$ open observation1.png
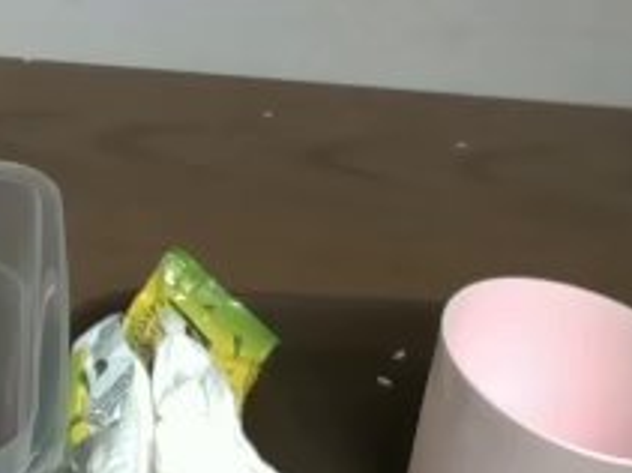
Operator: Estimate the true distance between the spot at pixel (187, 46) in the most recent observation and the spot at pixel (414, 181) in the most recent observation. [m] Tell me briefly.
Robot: Best guess: 0.168 m.
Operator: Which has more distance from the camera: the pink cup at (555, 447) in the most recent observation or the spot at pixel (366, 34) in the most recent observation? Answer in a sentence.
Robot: The spot at pixel (366, 34) in the most recent observation sits farther back.
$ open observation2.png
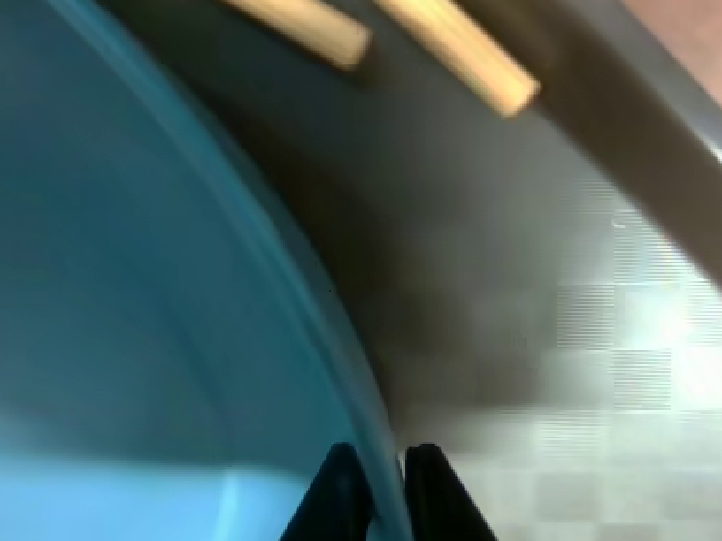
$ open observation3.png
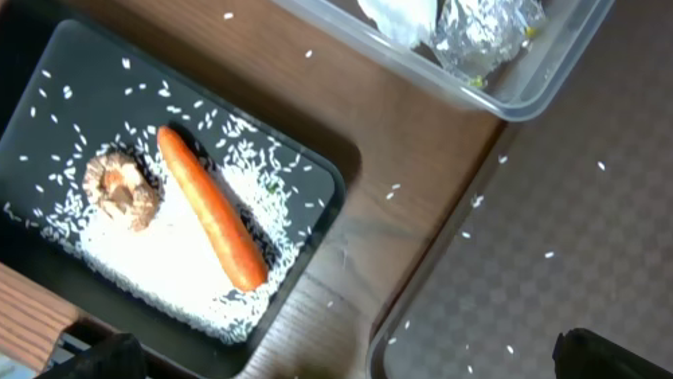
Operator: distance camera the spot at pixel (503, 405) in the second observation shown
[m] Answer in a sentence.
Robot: The spot at pixel (503, 405) in the second observation shown sits about 0.106 m away.
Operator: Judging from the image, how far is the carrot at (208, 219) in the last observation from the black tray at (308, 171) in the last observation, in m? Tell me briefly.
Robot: Close to 0.084 m.
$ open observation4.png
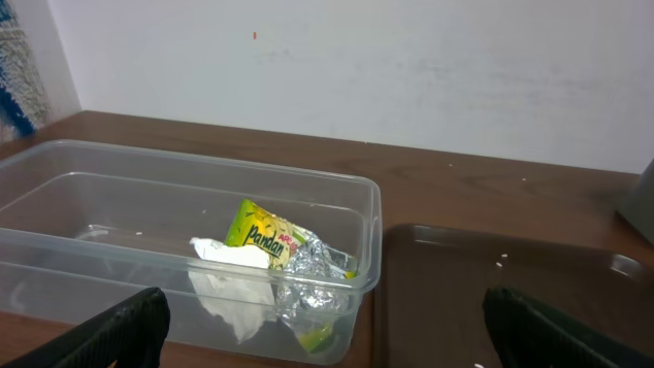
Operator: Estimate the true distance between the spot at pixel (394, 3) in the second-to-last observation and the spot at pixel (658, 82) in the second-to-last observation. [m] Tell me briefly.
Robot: Just about 0.210 m.
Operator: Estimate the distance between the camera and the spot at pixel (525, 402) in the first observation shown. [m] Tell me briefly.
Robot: I'd say 0.325 m.
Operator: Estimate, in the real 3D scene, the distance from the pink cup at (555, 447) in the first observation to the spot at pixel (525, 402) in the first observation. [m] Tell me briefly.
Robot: 0.068 m
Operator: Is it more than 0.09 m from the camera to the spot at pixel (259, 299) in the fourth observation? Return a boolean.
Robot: True
